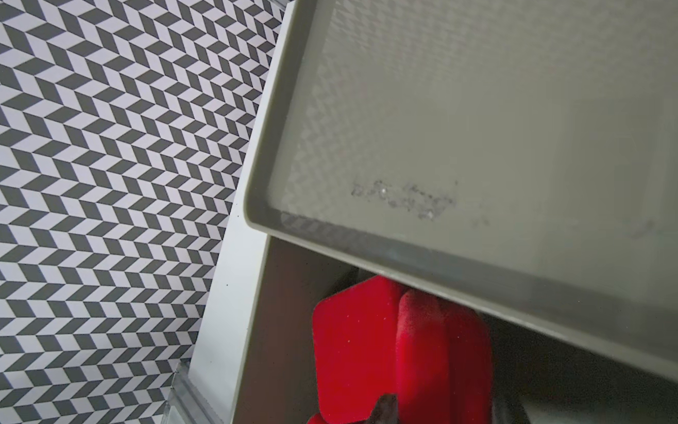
What is the depth value of the spot at (x=558, y=402)?
a. 4.7 centimetres
b. 10.2 centimetres
Answer: b
Estimate how far from the lens the spot at (x=164, y=373) is.
a. 73.3 centimetres
b. 36.4 centimetres
Answer: a
How far back from the lens is the spot at (x=35, y=13)?
a. 119.5 centimetres
b. 57.3 centimetres
c. 27.5 centimetres
Answer: b
